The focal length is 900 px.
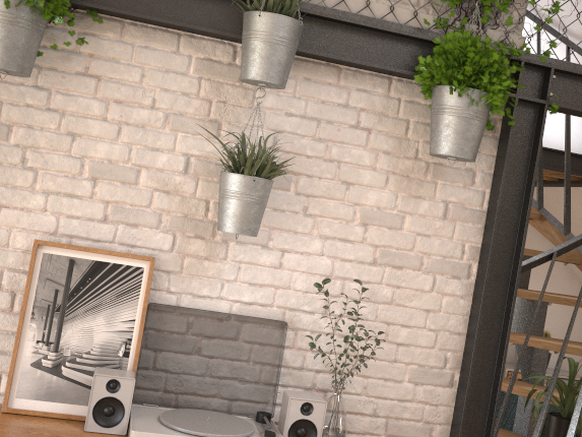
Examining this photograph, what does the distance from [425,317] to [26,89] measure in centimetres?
167

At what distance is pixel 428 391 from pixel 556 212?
483cm

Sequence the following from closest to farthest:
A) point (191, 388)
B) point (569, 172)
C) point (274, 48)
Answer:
point (274, 48), point (191, 388), point (569, 172)

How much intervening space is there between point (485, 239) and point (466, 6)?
903mm

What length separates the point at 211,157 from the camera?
10.8 ft

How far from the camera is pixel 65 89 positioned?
10.5 feet

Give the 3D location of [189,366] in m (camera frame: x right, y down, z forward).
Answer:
(-0.36, 0.53, 3.27)

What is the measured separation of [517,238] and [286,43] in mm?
1187

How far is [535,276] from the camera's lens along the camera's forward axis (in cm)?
858

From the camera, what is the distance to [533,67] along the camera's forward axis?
136 inches

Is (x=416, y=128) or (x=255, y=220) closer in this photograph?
(x=255, y=220)

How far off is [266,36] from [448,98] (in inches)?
26.9

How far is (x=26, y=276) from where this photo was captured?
3194mm

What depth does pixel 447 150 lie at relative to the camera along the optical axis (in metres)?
3.18

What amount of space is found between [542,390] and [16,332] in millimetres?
2585

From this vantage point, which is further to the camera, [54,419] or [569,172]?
[569,172]

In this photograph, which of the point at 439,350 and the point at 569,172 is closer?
the point at 439,350

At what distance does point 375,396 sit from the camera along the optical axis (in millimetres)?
3425

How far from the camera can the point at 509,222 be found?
3450 mm

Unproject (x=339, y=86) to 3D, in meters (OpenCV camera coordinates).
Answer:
(0.18, -0.49, 3.36)

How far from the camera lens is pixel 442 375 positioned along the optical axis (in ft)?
11.4

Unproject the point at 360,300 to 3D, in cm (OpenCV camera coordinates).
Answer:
(26, 31, 340)

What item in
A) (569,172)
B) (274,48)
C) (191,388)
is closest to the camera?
(274,48)
